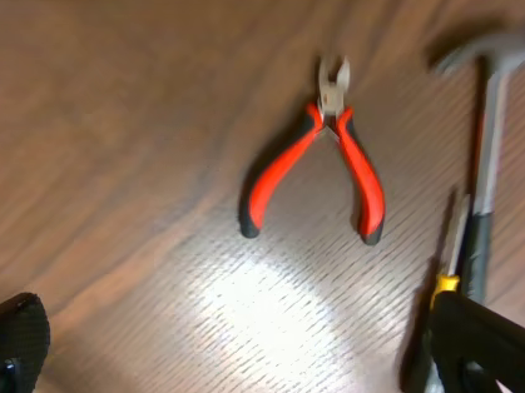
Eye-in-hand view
Tell me the sideways distance I'd have to cover to line up with the hammer at (508, 48). I need it in inches. -> right 5.7 in
Before approaching the red-handled pliers at (327, 110), how far must I move horizontally and vertically to be lined up, in inches? -> right 2.0 in; up 0.5 in
Along the gripper's forward direction, how far do the fingertips have left to the hammer at (508, 48), in inches? -> 5.9 in
How far forward along the gripper's pointing direction does the red-handled pliers at (327, 110) sit relative to the gripper's fingertips, in inches? -> 5.5 in
Looking through the gripper camera, what's the vertical distance between the gripper's aim line and the hammer at (508, 48), in inches? -> up 1.8 in
